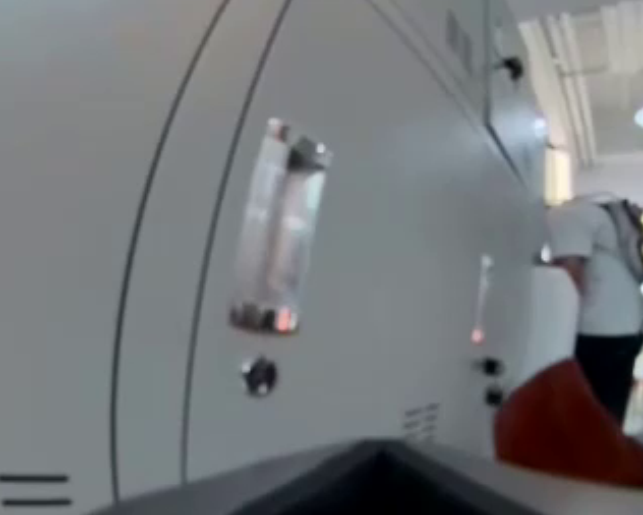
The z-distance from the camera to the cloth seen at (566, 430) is 81 millimeters.
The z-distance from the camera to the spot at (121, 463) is 105 millimeters.
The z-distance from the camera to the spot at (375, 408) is 208 millimeters.
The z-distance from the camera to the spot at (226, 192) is 144 millimeters.
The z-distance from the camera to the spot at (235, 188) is 146 millimeters.
